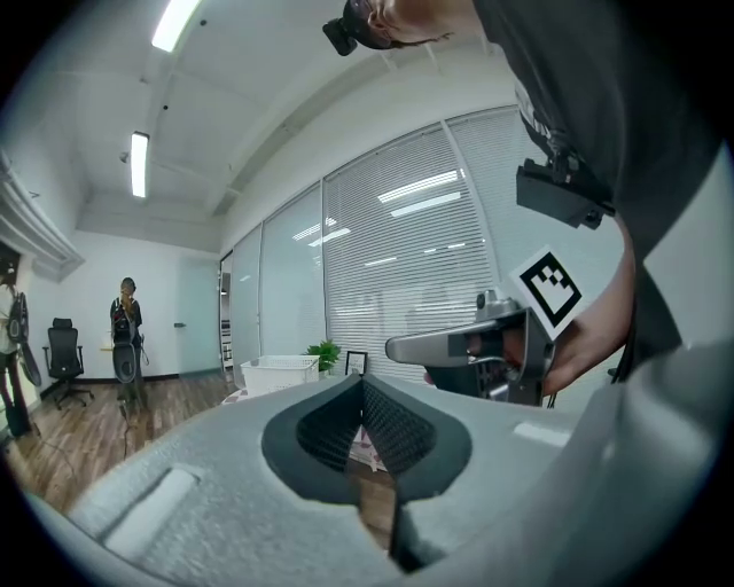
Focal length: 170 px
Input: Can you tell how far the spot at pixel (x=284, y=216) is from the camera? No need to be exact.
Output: about 177 cm
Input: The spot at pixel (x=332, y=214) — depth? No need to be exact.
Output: about 137 cm
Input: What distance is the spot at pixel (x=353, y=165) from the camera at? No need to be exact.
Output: about 130 cm
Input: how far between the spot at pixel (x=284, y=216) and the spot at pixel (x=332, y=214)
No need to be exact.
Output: about 77 cm
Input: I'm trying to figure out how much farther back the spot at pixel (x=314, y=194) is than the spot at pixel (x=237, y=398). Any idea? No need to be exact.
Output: about 76 cm
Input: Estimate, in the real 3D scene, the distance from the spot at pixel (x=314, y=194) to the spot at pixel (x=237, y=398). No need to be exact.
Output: about 174 cm
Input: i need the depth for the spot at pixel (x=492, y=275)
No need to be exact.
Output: about 77 cm
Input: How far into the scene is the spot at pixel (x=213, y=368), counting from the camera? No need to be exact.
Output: about 275 cm
